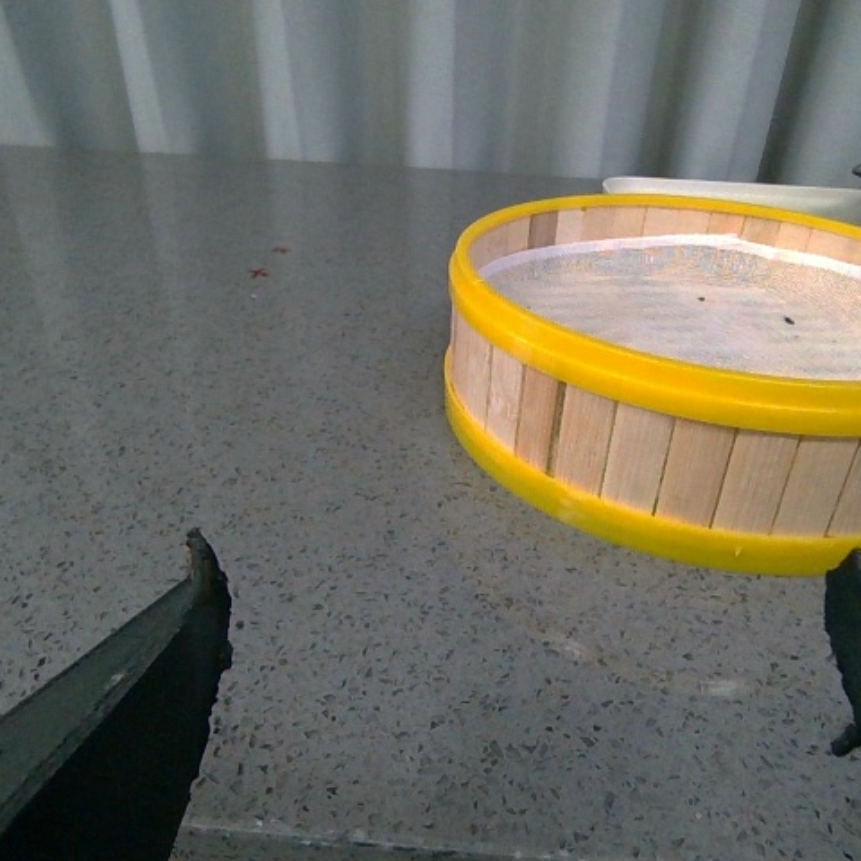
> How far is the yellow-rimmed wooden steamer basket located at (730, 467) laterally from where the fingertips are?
Right 72 mm
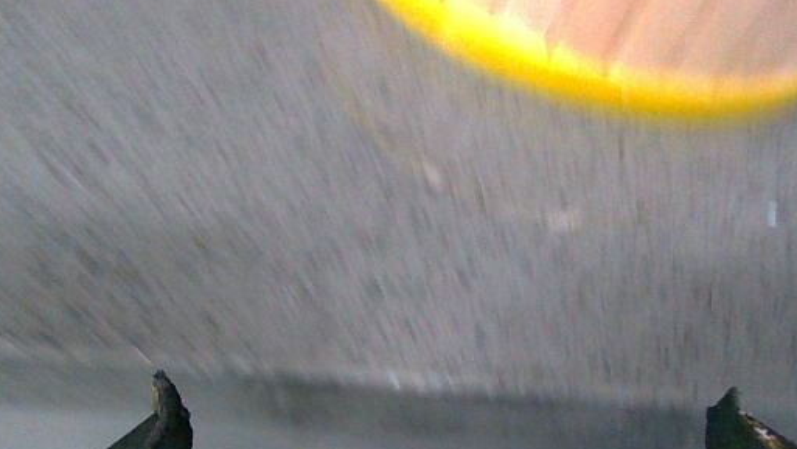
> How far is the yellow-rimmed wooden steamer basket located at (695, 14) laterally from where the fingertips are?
Right 74 mm
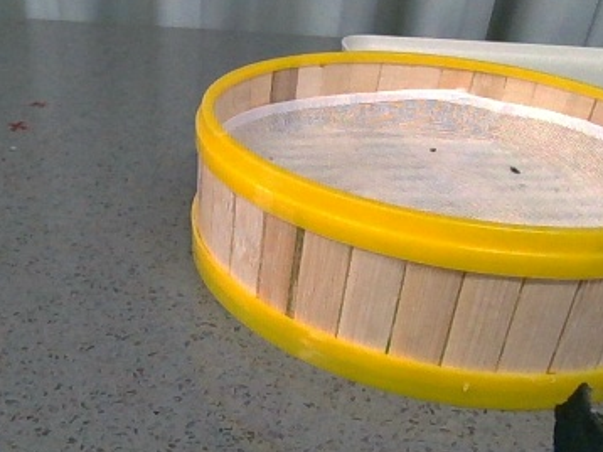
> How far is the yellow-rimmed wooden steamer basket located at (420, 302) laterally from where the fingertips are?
Right 58 mm
